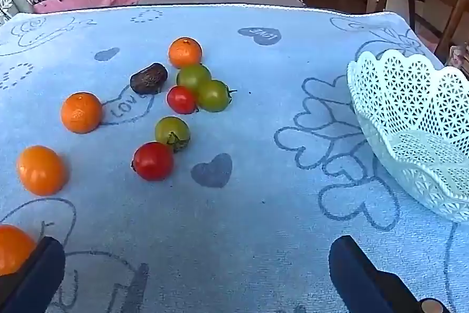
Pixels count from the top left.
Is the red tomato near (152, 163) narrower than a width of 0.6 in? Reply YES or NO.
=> NO.
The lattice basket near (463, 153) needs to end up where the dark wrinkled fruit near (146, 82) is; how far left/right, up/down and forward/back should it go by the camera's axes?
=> Left by 12.4 in, then up by 2.8 in, then forward by 3.2 in.
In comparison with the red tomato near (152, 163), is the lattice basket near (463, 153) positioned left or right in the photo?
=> Right.
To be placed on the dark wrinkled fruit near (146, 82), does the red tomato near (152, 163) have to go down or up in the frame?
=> Up.
